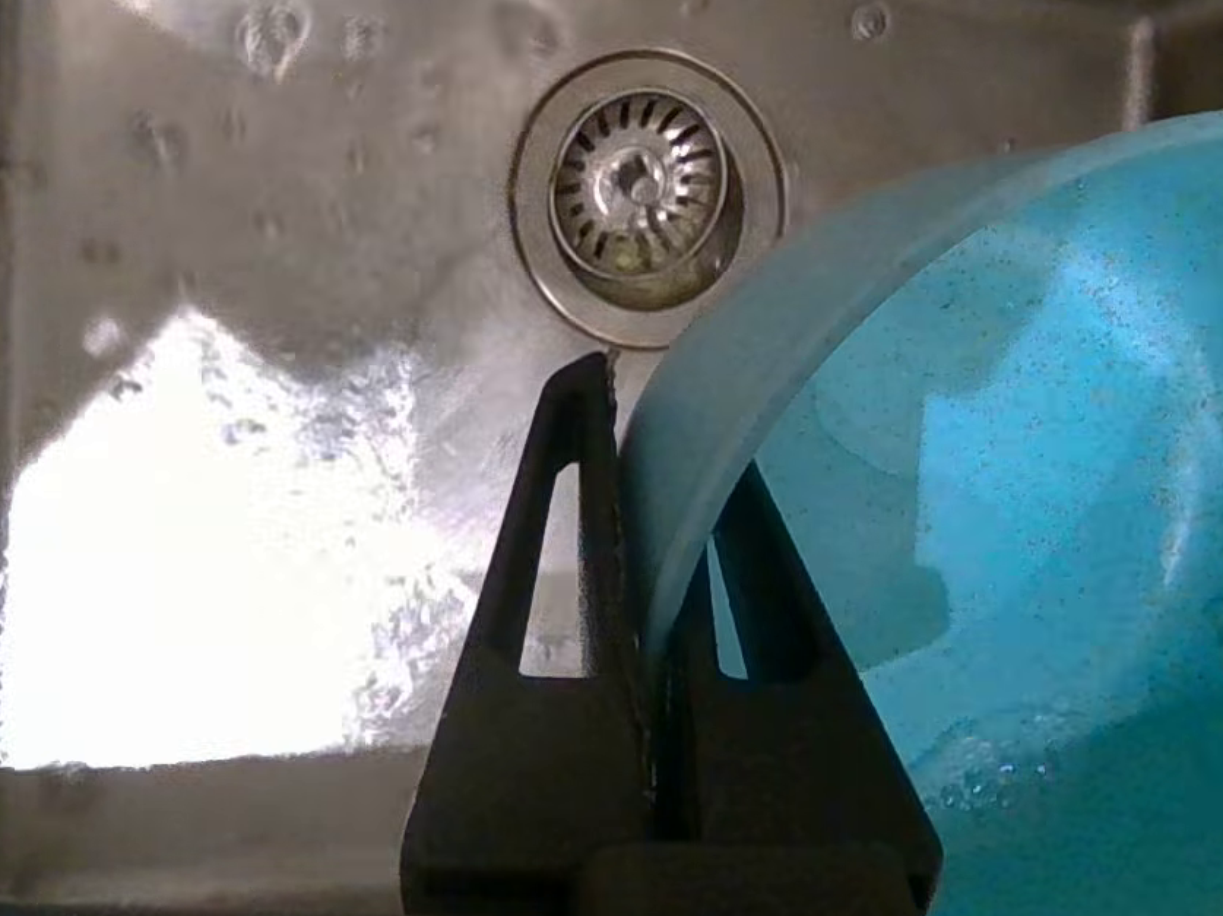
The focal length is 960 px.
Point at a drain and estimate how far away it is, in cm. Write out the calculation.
Pixel: (649, 173)
Opposite edges: (539, 286), (737, 93)
Span in pixels = sqrt((737 - 539)**2 + (286 - 93)**2) = 277 px
Real span ~ 11.1 cm
Distance from the camera = focal length * real span / span in pixels = 960 * 11.1 / 277 = 38.5 cm
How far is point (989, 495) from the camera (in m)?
0.15
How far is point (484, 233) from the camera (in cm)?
35.6
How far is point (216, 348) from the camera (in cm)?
33.4
